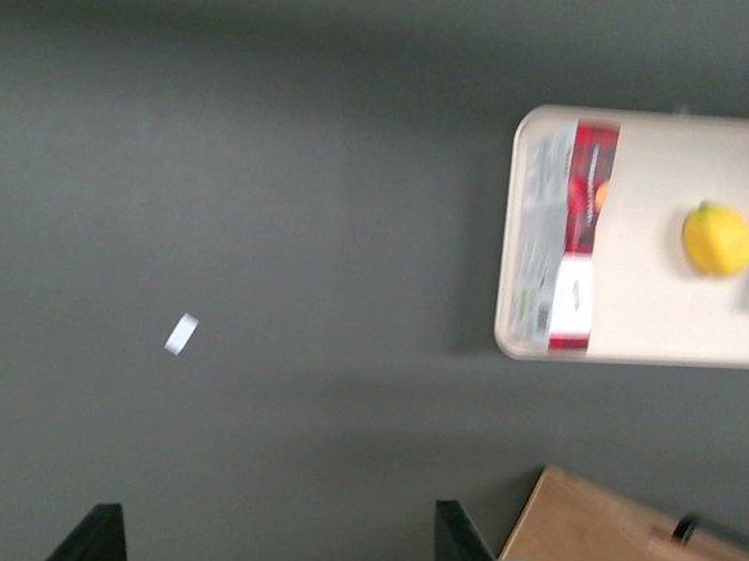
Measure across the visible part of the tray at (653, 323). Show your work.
Physical size ≈ 27.3 cm
Edges: (620, 361), (630, 112)
Size in the image = √((630 - 620)² + (361 - 112)²) = 249 px
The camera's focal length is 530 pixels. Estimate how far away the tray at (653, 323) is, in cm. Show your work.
Distance = focal length · physical size / size in the image = 530 · 27.3 / 249 = 58.1 cm
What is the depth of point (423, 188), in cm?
56.4
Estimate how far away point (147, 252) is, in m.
0.554
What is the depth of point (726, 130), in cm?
57.6
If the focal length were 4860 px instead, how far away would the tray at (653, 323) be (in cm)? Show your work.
Distance = focal length · physical size / size in the image = 4860 · 27.3 / 249 = 532.8 cm
